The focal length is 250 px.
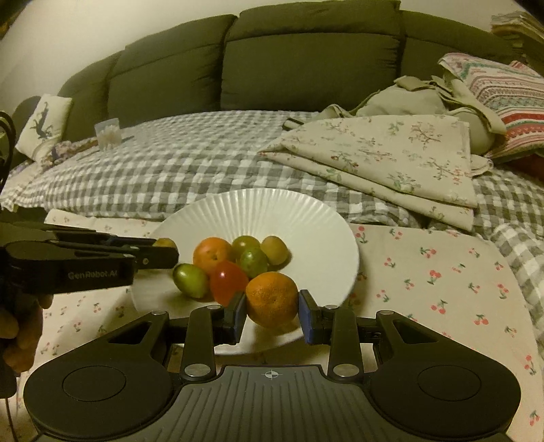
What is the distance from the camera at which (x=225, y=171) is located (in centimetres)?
34.2

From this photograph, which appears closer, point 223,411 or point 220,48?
point 223,411

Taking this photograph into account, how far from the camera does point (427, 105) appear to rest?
388 millimetres

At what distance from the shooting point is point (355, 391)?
0.160 feet

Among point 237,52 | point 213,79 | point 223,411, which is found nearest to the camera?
point 223,411

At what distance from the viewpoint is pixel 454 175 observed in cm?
27.2

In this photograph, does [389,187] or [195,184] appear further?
[195,184]

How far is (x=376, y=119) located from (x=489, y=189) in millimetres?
230

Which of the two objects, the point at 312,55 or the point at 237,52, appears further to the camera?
the point at 237,52

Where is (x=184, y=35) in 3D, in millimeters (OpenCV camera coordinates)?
(-342, -766, 706)

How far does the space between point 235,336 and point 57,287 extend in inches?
4.07

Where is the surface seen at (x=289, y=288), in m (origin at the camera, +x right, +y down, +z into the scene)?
(0.009, 0.029, 0.136)

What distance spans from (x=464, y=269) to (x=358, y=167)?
6.81 inches

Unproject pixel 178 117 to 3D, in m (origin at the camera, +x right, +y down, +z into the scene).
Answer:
(-0.309, -0.384, 0.725)

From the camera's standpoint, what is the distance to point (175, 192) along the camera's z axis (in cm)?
33.9

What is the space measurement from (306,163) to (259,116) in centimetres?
39.8

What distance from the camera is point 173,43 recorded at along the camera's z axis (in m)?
0.719

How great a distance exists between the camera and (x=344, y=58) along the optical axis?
0.575m

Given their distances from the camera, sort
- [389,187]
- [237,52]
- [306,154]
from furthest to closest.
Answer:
[237,52] → [306,154] → [389,187]

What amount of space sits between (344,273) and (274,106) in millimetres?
649

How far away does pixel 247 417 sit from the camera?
42 mm

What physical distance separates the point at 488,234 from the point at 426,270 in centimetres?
12.4

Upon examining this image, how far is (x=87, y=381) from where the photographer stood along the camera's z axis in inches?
1.66
